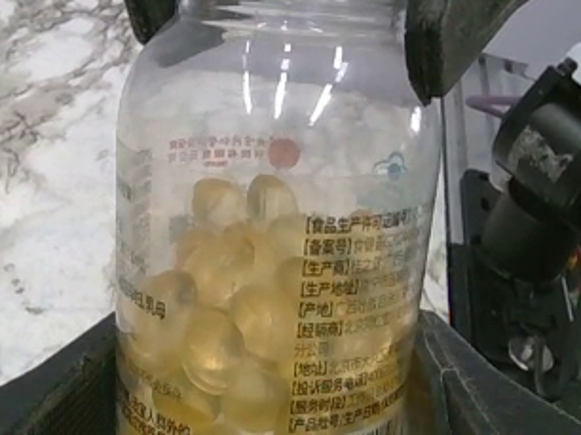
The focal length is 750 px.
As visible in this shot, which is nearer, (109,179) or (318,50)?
(318,50)

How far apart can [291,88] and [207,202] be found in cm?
1.9

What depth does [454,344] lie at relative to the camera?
0.397ft

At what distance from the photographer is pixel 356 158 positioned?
9.9 cm

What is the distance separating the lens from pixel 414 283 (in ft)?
0.375

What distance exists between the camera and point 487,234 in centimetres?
52.2

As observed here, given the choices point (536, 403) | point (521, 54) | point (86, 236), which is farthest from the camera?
point (521, 54)

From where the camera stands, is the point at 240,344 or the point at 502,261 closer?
the point at 240,344

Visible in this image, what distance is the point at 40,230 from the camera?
18.29 inches

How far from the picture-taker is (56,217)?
0.476 m

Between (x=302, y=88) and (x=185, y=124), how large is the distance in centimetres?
1.6

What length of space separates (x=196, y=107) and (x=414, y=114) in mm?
31

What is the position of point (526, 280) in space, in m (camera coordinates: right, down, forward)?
(0.162, 0.043, 0.507)

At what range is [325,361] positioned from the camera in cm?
10.4

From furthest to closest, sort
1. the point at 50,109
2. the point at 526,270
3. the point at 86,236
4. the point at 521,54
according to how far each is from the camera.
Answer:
the point at 521,54 > the point at 50,109 > the point at 526,270 > the point at 86,236

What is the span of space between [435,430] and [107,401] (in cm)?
5.3

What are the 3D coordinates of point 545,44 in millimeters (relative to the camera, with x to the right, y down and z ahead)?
(262, -177, 761)

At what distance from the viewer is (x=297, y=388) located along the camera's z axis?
0.341 ft

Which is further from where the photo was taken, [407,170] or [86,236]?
[86,236]

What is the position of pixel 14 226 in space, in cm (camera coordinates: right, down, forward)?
(-17.1, 0.6, 46.2)

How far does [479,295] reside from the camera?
1.637 ft

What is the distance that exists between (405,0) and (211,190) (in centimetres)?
3.6

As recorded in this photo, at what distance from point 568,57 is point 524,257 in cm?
13.4
